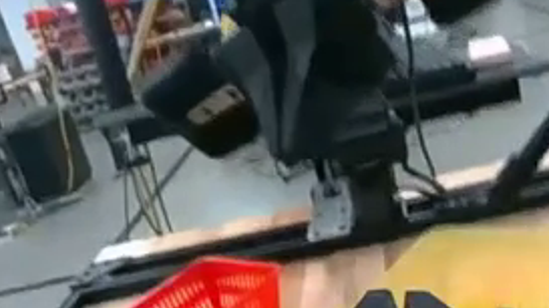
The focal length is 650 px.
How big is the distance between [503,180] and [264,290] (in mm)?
299

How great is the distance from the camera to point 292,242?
0.77 meters

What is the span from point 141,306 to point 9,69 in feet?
12.45

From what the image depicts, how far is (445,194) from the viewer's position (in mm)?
751

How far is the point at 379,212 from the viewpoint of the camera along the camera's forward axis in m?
0.75

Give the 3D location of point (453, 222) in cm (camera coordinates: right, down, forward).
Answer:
(20.3, 7.7, 71.7)

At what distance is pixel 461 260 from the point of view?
551mm

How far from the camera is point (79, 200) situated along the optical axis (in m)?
4.58

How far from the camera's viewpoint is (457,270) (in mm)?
552

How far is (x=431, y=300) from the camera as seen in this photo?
3.80 inches

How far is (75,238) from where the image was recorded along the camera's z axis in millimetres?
3883

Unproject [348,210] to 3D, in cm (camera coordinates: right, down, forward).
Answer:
(9.0, 6.8, 77.4)

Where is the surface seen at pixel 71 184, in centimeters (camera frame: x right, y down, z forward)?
(-128.9, 20.2, 431.7)

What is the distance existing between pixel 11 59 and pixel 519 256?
13.137 feet

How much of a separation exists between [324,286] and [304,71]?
42.3 cm

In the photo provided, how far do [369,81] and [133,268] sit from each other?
592 mm

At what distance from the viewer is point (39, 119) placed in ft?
13.92

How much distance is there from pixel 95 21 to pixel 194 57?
2.333 ft
